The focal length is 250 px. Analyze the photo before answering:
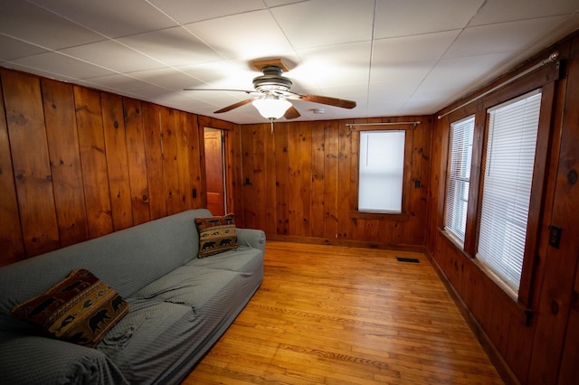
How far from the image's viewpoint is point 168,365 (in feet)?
5.25

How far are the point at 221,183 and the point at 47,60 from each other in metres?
3.24

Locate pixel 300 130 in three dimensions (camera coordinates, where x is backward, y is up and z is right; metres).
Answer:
(-4.45, 1.12, 0.20)

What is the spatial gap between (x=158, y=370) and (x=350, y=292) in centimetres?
206

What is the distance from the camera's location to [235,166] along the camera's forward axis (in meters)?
4.76

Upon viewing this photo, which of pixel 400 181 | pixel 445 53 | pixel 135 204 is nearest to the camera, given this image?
pixel 445 53

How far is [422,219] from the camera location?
4074 millimetres

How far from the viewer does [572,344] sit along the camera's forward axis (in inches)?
49.6

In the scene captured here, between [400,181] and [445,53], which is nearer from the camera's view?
[445,53]

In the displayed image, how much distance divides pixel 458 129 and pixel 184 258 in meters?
3.50

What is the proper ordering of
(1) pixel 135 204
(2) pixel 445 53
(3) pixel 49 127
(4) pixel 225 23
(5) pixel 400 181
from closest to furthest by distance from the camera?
(4) pixel 225 23 < (2) pixel 445 53 < (3) pixel 49 127 < (1) pixel 135 204 < (5) pixel 400 181

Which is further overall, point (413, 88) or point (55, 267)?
point (413, 88)

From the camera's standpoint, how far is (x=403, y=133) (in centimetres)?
400

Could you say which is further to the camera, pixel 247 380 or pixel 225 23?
pixel 247 380

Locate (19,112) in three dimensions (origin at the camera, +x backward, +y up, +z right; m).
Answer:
(-1.83, 0.60, -2.01)

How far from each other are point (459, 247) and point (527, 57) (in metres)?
1.83

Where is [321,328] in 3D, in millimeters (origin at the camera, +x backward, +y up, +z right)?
(-2293, -1269, 299)

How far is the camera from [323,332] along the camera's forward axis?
2244mm

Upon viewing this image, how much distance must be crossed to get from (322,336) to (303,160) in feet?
9.75

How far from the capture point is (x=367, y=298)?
2.77m

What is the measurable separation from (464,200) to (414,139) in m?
1.52

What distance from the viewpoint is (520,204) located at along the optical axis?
1.72 m

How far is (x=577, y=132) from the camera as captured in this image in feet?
4.17
